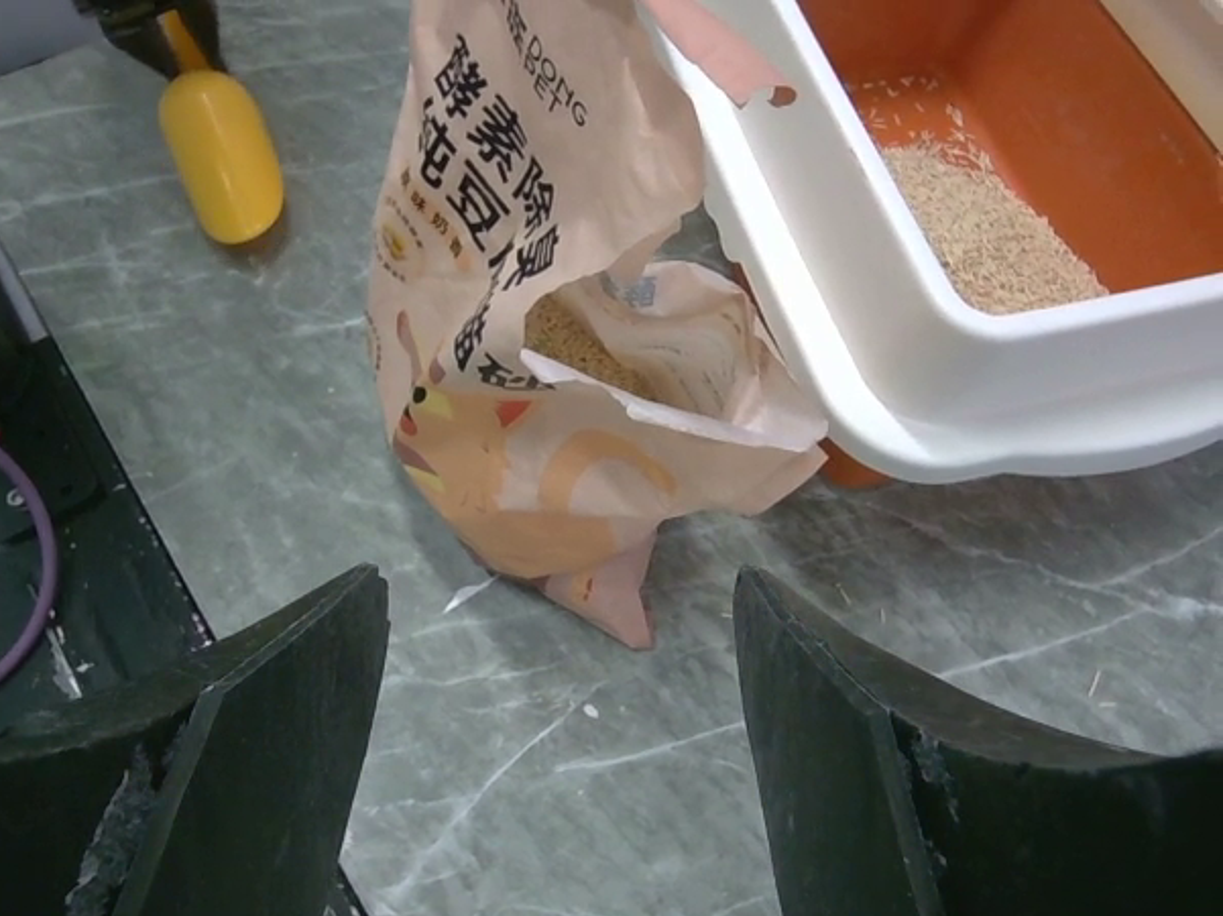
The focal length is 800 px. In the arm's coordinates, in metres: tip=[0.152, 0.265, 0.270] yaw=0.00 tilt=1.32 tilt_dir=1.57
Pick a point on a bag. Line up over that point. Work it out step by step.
Bag: at (546, 163)
Where the gripper would land: (567, 758)
Gap right in the image ≈ -0.010 m
Gap up in the image ≈ 0.167 m
Image right, in the arm's axes = (cos(yaw), sin(yaw)) = (cos(0.00), sin(0.00)) = (1.000, 0.000)
Image up, in the arm's axes = (-sin(yaw), cos(yaw)) = (0.000, 1.000)
Move = gap right × image right + gap up × image up = -0.010 × (1.000, 0.000) + 0.167 × (0.000, 1.000) = (-0.010, 0.167) m
Target = tip + move = (0.152, 0.265) + (-0.010, 0.167) = (0.142, 0.432) m
Distance to move = √((-0.010)² + 0.167²) = 0.167 m
Lined up already (within 0.02 m)? 0.167 ≥ 0.02, so no
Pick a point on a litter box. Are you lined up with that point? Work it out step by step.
Litter box: at (935, 387)
Where the gripper would land: (567, 758)
Gap right in the image ≈ 0.148 m
Gap up in the image ≈ 0.130 m
Image right, in the arm's axes = (cos(yaw), sin(yaw)) = (cos(0.00), sin(0.00)) = (1.000, 0.000)
Image up, in the arm's axes = (-sin(yaw), cos(yaw)) = (0.000, 1.000)
Move = gap right × image right + gap up × image up = 0.148 × (1.000, 0.000) + 0.130 × (0.000, 1.000) = (0.148, 0.130) m
Target = tip + move = (0.152, 0.265) + (0.148, 0.130) = (0.300, 0.395) m
Distance to move = √(0.148² + 0.130²) = 0.197 m
Lined up (within 0.02 m)? 0.197 ≥ 0.02, so no
